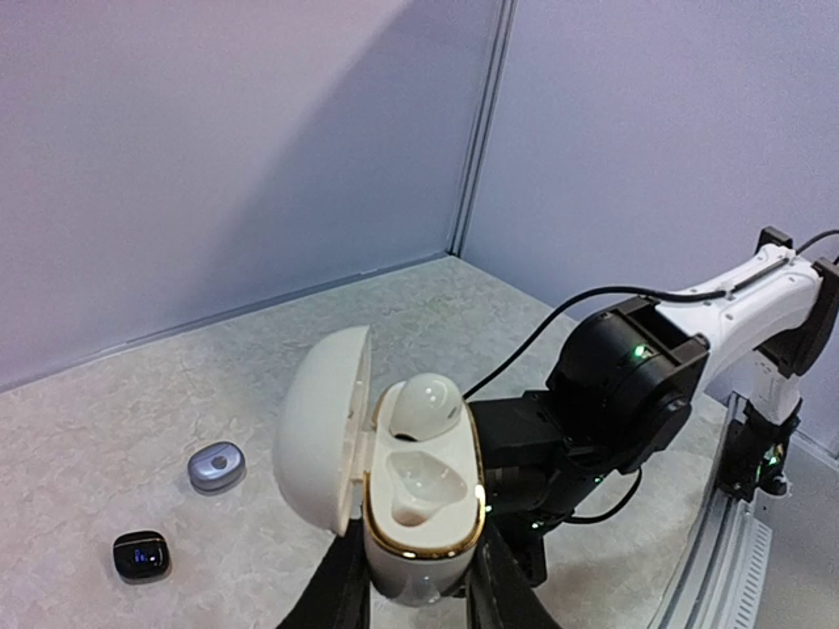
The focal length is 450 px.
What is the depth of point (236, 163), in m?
0.602
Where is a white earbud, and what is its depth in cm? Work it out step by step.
Location: (429, 402)
Edge pixels: (395, 401), (459, 414)
Size in pixels = sqrt((459 - 395)^2 + (414 - 401)^2) = 65 px
True size ≈ 1.4 cm
Depth = focal length * true size / size in pixels = 450 * 1.4 / 65 = 9.7 cm
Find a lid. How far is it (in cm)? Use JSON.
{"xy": [319, 448], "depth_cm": 7.8}
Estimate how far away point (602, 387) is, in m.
0.236
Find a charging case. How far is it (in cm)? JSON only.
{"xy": [342, 465], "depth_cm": 7.7}
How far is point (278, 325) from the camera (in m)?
0.684
